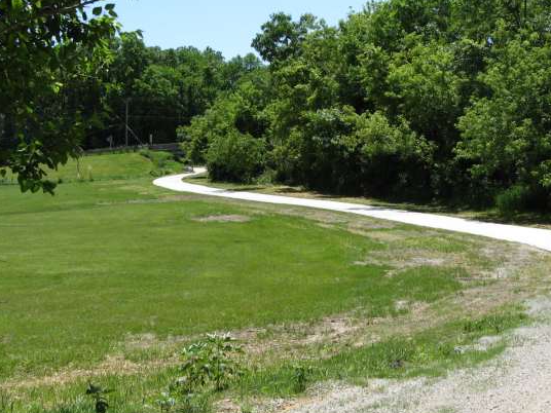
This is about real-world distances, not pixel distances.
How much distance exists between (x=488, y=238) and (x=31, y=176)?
60.5 feet

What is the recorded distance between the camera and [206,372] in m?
8.54

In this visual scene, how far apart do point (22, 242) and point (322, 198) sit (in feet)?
71.6

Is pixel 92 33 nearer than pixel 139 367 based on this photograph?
Yes

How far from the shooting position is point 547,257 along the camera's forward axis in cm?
1778

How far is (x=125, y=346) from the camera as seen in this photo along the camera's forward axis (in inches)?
452

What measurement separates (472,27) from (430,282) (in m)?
25.9

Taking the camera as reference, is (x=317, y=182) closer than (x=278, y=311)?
No

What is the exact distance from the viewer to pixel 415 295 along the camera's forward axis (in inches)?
568

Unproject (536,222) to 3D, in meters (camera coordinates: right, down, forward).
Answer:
(10.11, 0.62, 26.30)

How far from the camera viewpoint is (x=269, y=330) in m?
12.2

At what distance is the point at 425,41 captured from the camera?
148ft

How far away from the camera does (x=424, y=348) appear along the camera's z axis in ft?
31.0

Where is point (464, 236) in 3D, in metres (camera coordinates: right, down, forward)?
(6.33, 1.02, 22.96)

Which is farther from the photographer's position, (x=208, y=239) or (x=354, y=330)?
(x=208, y=239)

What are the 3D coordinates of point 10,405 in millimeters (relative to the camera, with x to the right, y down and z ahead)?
(-3062, 2315, 8486)

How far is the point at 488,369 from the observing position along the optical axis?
781 cm

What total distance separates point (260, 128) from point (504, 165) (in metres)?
38.9

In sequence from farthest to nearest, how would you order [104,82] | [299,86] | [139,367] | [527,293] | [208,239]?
[299,86]
[208,239]
[527,293]
[139,367]
[104,82]

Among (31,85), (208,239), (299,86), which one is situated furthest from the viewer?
(299,86)

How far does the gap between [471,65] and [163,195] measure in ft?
77.9

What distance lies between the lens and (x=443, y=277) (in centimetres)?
1604

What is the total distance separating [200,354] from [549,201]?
75.1 ft
